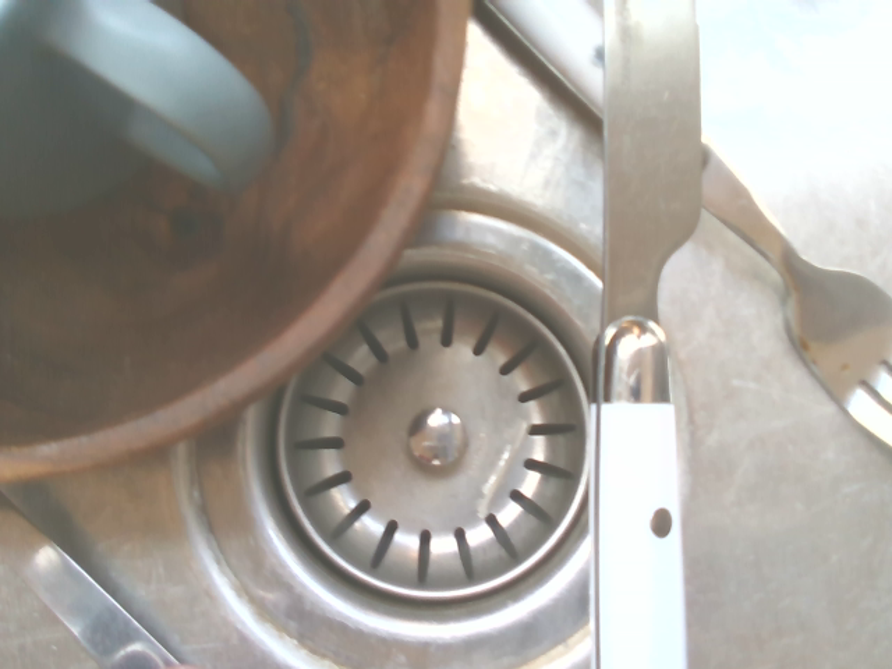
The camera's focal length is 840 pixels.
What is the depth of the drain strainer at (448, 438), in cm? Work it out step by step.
Real size ~ 7.7 cm
Opposite edges: (329, 558), (550, 336)
Size in pixels = sqrt((550 - 329)**2 + (558 - 336)**2) = 313 px
Distance from the camera = focal length * real size / size in pixels = 840 * 7.7 / 313 = 20.7 cm
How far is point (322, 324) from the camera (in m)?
0.145
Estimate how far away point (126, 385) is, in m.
0.182
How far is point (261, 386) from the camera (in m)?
0.143
